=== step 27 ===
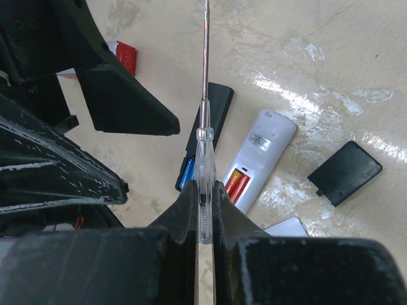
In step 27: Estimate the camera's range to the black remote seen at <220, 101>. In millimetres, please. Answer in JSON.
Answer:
{"value_mm": 307}
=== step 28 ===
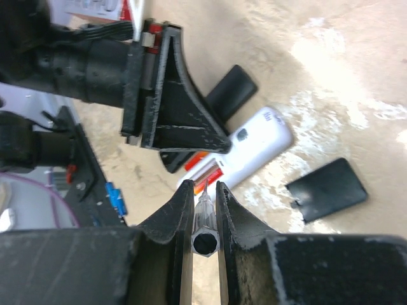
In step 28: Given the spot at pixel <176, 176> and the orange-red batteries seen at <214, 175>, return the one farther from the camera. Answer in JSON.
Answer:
{"value": "spot at pixel <176, 176>"}
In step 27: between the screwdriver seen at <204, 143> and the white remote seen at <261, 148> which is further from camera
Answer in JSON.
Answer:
{"value": "white remote"}
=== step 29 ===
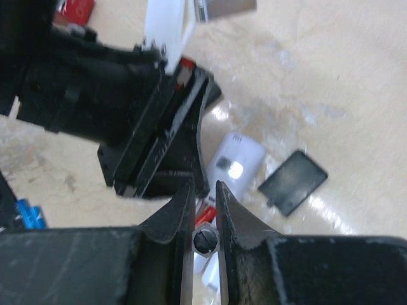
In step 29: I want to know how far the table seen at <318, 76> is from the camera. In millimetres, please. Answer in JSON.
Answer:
{"value_mm": 254}
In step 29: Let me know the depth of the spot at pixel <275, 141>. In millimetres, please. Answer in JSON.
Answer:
{"value_mm": 252}
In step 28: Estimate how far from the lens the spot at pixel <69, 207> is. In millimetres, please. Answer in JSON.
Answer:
{"value_mm": 473}
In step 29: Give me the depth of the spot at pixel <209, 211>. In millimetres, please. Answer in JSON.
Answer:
{"value_mm": 235}
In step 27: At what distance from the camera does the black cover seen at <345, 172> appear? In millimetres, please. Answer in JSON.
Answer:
{"value_mm": 237}
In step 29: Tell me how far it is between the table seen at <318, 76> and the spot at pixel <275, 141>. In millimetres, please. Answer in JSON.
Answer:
{"value_mm": 80}
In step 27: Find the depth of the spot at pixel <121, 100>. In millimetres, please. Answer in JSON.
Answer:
{"value_mm": 183}
